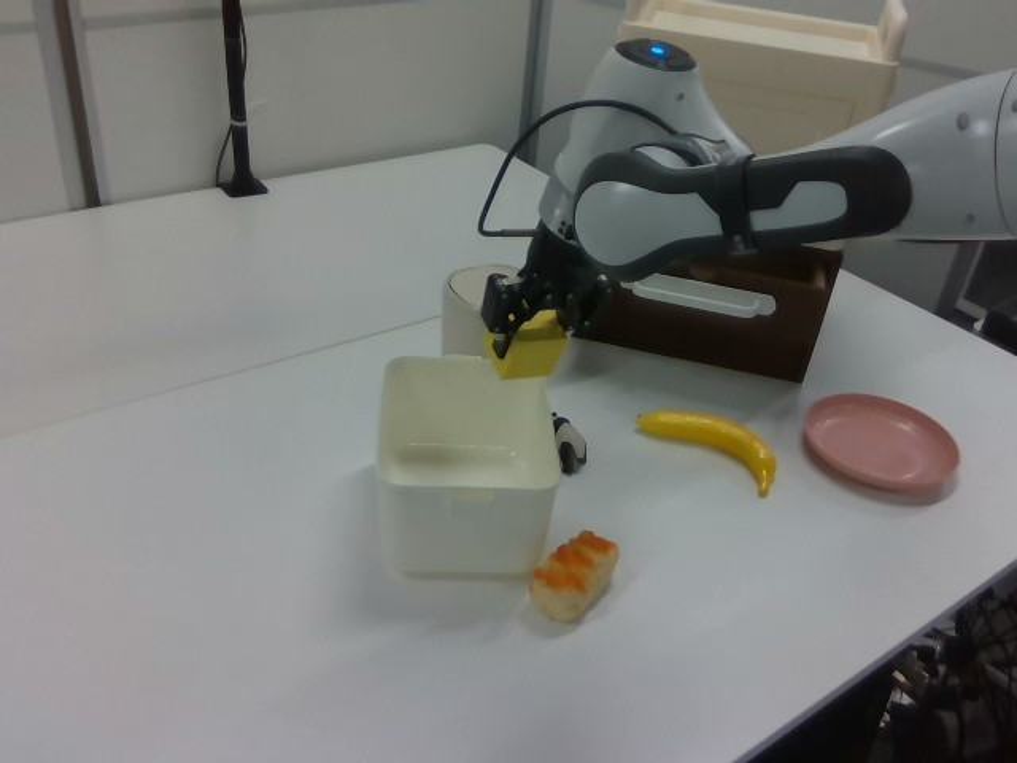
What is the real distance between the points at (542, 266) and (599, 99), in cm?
17.8
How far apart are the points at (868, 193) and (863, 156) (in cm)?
2.4
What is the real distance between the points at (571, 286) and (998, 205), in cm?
40.5
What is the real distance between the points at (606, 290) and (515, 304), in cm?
9.6
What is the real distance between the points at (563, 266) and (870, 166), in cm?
34.3
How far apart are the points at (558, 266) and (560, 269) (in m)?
0.003
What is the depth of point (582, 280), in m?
0.929
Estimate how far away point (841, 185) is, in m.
0.636
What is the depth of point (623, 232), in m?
0.729
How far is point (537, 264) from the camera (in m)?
0.929
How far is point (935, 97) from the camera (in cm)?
63.6
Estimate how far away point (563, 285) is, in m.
0.929
